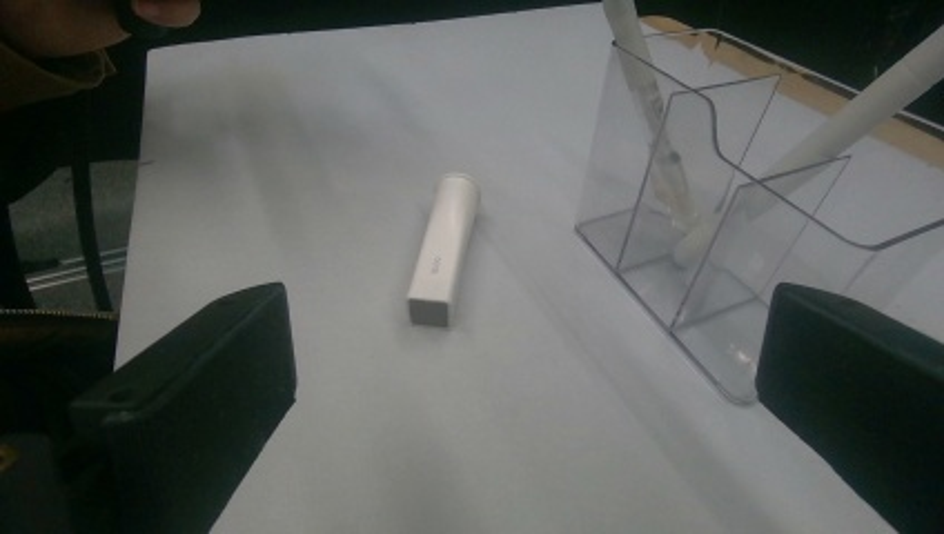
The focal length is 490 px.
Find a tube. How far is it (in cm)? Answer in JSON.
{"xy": [441, 250], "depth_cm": 22.5}
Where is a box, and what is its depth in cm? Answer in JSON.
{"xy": [722, 223], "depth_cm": 17.2}
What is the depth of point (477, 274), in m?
0.244
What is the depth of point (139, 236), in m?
0.253
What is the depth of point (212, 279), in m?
0.234
